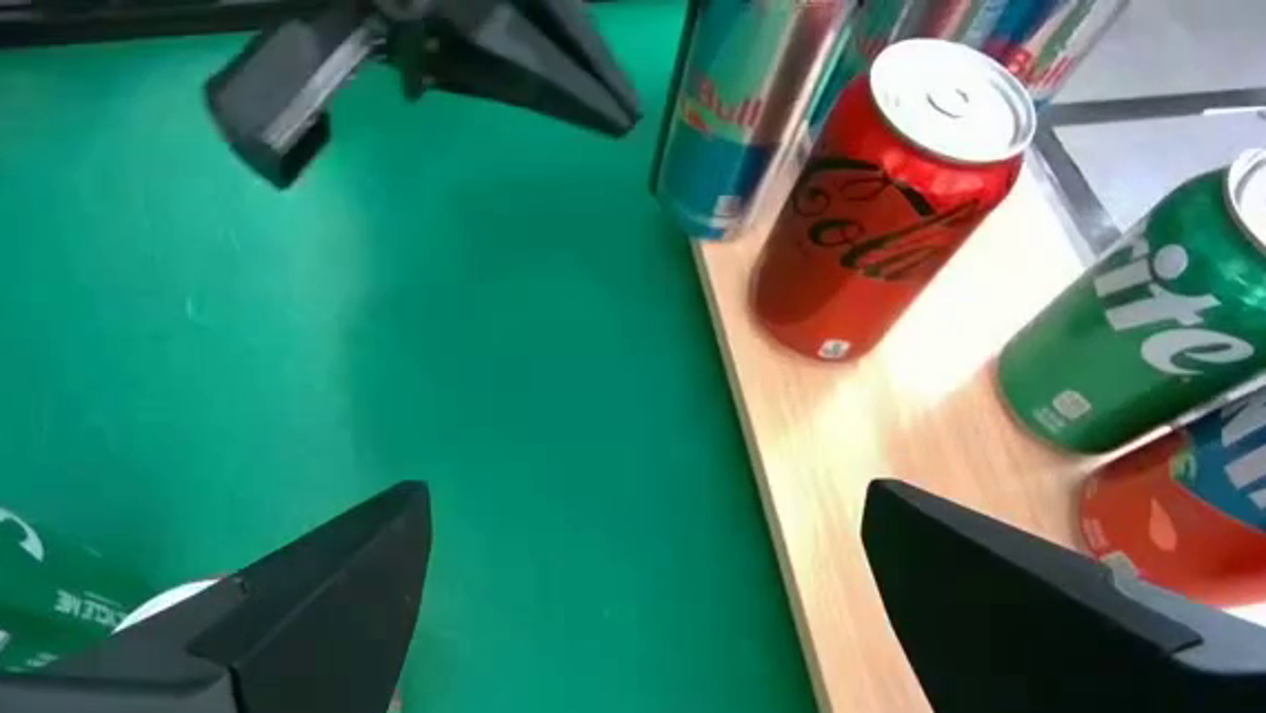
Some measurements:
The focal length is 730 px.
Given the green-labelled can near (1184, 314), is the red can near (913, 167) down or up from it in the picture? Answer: Up.
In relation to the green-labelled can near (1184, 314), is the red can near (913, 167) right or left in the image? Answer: Left.
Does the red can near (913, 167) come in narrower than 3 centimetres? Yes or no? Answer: No.
